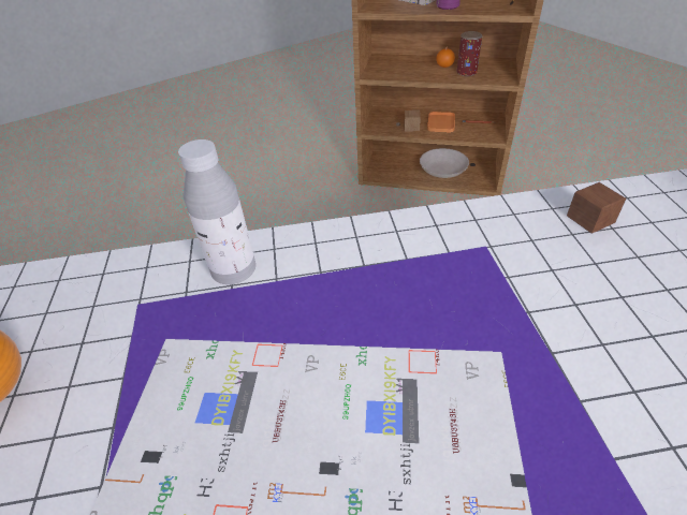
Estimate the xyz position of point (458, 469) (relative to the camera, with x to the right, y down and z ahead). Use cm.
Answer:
(8.1, 14.9, 32.9)

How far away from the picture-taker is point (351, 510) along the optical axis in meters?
0.314

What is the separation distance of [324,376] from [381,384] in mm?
48

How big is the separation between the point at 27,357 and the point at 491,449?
402 millimetres

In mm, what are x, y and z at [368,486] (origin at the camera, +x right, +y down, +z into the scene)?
(17, 159, 324)

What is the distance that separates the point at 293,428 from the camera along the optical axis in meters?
0.357

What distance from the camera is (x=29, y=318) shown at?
0.454 meters

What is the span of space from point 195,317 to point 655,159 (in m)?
2.043

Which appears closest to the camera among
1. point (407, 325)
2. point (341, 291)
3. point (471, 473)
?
point (471, 473)

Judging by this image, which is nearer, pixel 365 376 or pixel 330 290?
pixel 365 376

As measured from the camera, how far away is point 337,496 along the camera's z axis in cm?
32.1

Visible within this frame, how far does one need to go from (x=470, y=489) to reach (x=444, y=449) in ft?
0.103

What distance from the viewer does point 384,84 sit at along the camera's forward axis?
1.550 meters

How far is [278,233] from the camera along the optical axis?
1.723 feet

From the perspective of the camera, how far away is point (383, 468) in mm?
333

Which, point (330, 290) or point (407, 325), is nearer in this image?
point (407, 325)

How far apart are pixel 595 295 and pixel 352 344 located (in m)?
0.232

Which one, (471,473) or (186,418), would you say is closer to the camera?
(471,473)

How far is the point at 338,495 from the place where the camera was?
321 mm

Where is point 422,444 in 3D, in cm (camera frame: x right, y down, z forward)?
(5.8, 13.7, 34.3)

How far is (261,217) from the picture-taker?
173.9 centimetres

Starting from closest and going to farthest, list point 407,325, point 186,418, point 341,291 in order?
point 186,418, point 407,325, point 341,291

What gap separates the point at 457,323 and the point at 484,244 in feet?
0.374
